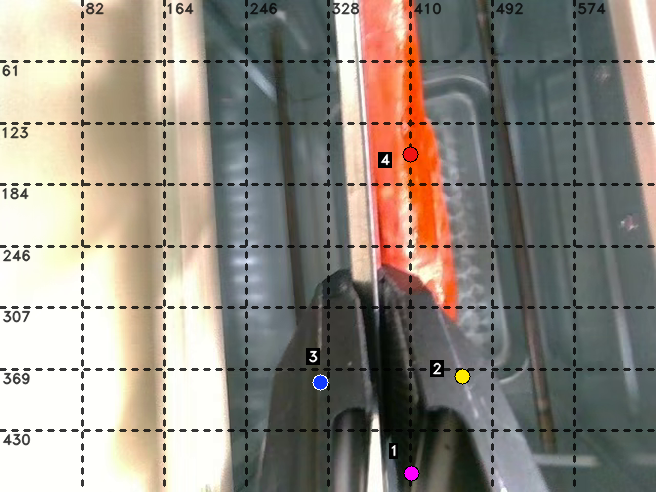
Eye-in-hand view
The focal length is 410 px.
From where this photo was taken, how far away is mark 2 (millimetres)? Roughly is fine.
approx. 62 mm
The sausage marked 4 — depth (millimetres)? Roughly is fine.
approx. 104 mm
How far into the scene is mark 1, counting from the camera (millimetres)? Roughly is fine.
approx. 63 mm
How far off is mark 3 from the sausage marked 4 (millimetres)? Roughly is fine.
approx. 65 mm
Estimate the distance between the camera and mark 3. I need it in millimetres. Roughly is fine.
approx. 62 mm
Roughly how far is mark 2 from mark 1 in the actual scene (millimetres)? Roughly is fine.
approx. 17 mm
